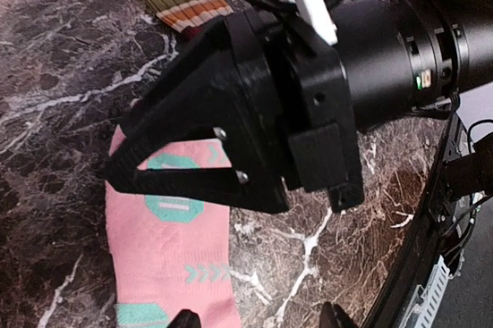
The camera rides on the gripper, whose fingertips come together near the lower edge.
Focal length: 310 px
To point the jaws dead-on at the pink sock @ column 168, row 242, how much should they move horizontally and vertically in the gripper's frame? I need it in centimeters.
left: 6.1 cm / down: 4.7 cm
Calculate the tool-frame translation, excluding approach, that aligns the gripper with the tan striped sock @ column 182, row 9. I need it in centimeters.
left: 7.6 cm / up: 11.1 cm
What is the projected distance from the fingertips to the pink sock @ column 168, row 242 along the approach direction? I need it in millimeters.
about 97 mm
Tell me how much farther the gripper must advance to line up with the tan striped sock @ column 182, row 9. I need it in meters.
about 0.258 m
